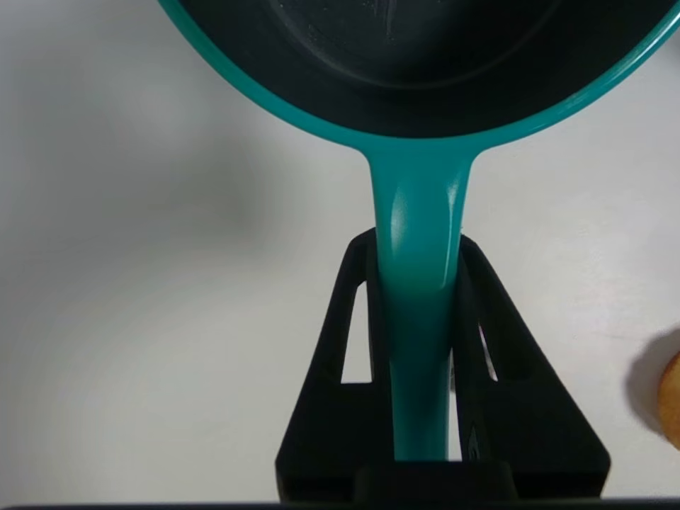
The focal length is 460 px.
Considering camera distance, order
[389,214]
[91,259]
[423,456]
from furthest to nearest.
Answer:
[91,259], [423,456], [389,214]

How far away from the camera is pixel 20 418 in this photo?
0.292 meters

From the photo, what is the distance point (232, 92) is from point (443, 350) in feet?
0.660

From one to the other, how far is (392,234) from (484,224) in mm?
168

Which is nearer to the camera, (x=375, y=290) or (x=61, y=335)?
(x=375, y=290)

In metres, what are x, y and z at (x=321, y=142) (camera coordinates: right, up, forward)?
(-0.010, 0.062, 0.255)

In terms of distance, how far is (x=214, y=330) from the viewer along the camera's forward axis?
0.274 meters

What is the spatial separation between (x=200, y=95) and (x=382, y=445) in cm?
23.4

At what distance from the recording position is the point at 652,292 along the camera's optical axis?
9.90 inches

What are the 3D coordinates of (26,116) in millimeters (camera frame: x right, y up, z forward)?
(-174, 77, 266)

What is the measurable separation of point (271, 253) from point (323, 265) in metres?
0.030

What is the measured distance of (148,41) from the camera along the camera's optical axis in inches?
10.03

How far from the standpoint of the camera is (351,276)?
115 millimetres

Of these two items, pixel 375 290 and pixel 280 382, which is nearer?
pixel 375 290

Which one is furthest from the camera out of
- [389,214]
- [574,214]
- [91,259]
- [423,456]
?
[91,259]

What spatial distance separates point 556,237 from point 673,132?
3.38 inches

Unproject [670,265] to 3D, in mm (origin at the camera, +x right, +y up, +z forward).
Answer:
(191, -6, 249)

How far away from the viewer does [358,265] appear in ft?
0.394

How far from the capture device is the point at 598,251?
0.823ft

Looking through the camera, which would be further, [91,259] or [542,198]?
[91,259]

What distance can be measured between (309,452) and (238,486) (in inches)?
9.86

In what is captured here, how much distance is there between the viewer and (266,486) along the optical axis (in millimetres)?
286

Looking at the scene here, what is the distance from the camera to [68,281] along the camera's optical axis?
27.7cm
